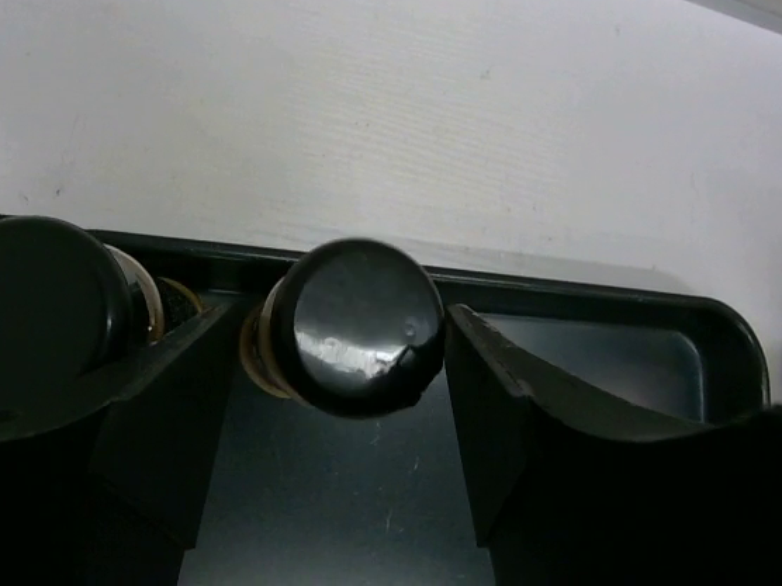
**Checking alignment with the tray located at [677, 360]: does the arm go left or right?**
right

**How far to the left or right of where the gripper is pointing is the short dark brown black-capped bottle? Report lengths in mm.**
right by 4 millimetres

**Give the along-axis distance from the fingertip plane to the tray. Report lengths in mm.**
54 millimetres

